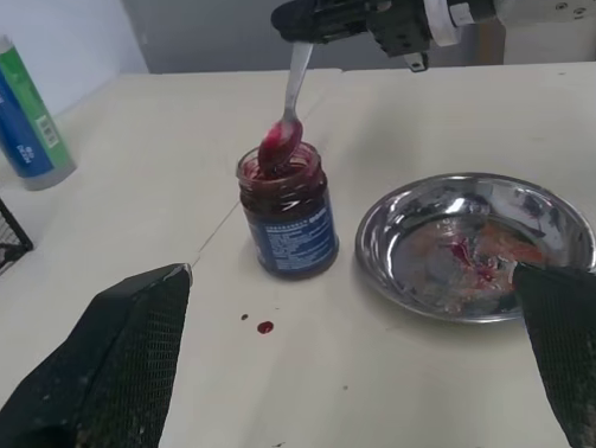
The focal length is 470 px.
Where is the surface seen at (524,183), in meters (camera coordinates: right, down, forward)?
(0.152, -0.027, 0.312)

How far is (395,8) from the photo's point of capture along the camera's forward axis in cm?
26.1

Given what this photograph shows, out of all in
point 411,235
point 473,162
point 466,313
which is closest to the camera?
point 466,313

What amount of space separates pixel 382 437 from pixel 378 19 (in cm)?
22.5

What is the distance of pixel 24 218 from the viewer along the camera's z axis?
0.444m

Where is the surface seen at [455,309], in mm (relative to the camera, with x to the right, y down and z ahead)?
(90, 49, 265)

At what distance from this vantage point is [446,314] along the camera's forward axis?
251 millimetres

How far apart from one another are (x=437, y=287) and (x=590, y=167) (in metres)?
0.178

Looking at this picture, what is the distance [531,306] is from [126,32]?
0.875 metres

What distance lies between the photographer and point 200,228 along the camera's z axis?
0.387 metres

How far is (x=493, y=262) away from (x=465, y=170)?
115 mm

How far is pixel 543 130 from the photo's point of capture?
1.354 feet

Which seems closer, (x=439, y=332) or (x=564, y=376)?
(x=564, y=376)

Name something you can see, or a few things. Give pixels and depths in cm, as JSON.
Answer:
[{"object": "jam jar", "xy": [287, 213], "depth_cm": 28.6}]

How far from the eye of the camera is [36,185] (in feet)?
1.594

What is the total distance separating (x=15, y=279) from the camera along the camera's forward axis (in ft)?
1.220

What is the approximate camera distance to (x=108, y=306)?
7.4 cm

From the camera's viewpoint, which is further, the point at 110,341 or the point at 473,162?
the point at 473,162
